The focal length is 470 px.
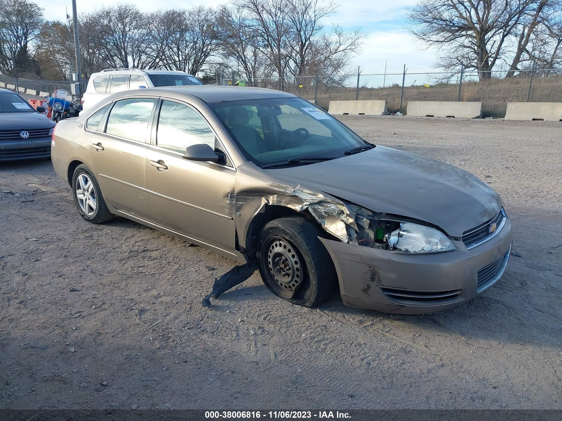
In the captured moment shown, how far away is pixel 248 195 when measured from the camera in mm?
3773

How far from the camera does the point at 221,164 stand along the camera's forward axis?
399 centimetres

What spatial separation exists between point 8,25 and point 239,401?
67.2 m

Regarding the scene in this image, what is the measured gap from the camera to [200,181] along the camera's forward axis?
412 cm

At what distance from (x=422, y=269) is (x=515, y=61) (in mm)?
34222

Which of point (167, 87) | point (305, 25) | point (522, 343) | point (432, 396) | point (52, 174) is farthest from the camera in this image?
point (305, 25)

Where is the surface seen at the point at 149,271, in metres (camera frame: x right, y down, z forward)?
(-1.26, 0.58, 4.43)

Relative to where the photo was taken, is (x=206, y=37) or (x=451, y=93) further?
(x=206, y=37)

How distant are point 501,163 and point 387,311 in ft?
23.8

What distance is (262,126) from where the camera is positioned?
4367mm

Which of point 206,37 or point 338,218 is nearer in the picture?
point 338,218

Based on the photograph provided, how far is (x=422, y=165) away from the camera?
4230 millimetres

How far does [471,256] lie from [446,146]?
9.22 meters

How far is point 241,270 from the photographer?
13.4 ft

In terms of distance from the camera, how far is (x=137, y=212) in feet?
16.3

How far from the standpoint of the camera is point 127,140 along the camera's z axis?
16.1ft

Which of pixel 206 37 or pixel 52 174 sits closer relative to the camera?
pixel 52 174

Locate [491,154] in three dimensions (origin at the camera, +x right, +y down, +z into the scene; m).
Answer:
(4.78, -1.28, 10.55)

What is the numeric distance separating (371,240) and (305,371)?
0.98 metres

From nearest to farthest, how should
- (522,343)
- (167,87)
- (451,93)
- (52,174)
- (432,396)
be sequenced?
1. (432,396)
2. (522,343)
3. (167,87)
4. (52,174)
5. (451,93)

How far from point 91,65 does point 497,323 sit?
166 feet

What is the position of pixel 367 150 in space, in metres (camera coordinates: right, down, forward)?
(0.87, -0.61, 4.68)

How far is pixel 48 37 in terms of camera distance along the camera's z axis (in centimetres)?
5178
